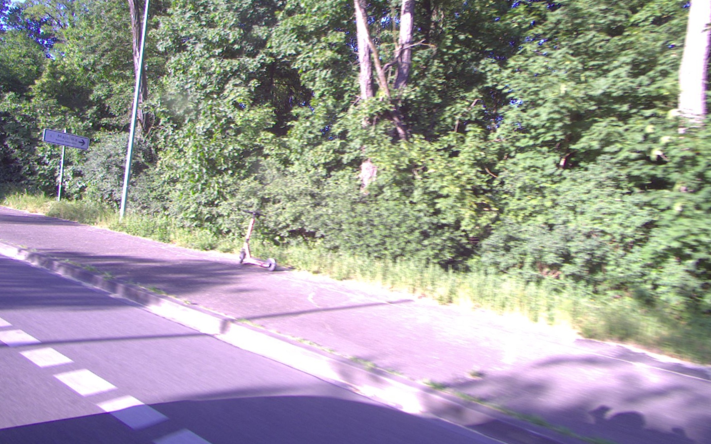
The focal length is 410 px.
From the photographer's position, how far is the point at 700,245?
634 cm

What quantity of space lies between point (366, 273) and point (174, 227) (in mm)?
7496

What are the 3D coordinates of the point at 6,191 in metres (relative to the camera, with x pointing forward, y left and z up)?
(18.50, 15.57, 1.31)

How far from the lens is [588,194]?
888cm

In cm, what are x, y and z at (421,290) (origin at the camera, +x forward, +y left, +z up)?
(765, -124, -124)

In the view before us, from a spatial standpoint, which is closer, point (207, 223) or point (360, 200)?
point (360, 200)

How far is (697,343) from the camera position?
5.77 meters

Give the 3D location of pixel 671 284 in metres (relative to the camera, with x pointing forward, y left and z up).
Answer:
(7.31, -5.67, -1.07)

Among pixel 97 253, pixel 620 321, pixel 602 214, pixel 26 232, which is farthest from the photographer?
pixel 26 232

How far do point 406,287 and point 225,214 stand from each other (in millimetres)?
6087

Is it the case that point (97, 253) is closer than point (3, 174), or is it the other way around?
point (97, 253)

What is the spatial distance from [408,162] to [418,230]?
76.7 inches

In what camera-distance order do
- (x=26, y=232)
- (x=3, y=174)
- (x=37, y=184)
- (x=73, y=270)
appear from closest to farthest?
(x=73, y=270) → (x=26, y=232) → (x=37, y=184) → (x=3, y=174)

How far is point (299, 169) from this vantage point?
12.3m

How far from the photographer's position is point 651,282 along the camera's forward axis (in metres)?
7.49

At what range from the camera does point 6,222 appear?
1267cm

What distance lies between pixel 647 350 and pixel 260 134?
37.2ft

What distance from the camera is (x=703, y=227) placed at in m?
6.14

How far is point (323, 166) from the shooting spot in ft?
38.4

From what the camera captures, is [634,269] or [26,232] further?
[26,232]

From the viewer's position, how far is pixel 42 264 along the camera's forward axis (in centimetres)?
789

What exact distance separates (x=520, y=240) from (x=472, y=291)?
1.76 meters

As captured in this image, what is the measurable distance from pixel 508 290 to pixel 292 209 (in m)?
5.46
